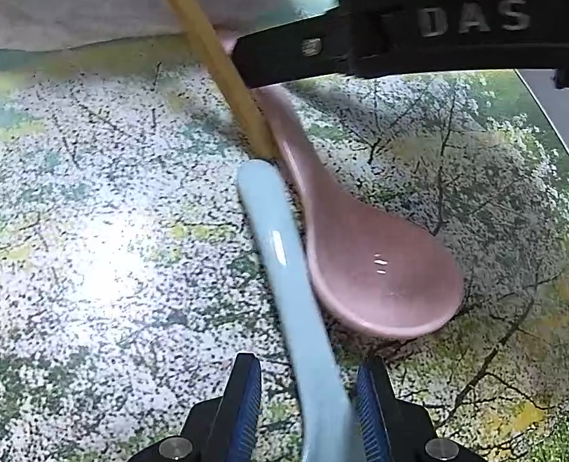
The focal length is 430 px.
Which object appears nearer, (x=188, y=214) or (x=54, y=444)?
(x=54, y=444)

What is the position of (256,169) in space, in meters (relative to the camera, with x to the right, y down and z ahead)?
(-0.010, -0.021, 0.147)

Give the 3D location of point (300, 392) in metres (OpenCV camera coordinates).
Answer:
(0.004, 0.048, 0.121)

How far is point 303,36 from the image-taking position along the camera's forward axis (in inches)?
4.71

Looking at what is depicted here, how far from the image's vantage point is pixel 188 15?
12.7 centimetres

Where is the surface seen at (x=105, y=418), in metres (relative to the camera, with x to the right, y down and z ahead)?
(-0.052, 0.053, 0.107)

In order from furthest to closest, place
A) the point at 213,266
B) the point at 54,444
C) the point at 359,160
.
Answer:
the point at 359,160, the point at 213,266, the point at 54,444

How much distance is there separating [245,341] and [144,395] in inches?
1.38

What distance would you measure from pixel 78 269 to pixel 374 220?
0.10 meters

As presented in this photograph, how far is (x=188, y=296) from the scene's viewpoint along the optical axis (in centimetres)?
12.8

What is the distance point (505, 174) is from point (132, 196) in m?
0.17

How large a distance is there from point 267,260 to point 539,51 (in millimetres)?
98

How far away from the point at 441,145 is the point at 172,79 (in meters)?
0.12

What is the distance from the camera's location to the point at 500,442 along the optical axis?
0.14 m

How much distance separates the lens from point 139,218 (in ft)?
0.44

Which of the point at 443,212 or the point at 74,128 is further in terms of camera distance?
the point at 443,212

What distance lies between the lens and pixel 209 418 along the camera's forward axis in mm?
90

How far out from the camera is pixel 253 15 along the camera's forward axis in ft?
0.58

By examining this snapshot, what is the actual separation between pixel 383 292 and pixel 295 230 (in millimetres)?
35

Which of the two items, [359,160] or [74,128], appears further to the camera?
[359,160]

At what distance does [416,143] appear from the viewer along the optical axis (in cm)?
18.1

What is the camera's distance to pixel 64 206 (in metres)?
0.13

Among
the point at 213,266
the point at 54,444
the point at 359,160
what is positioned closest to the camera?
the point at 54,444
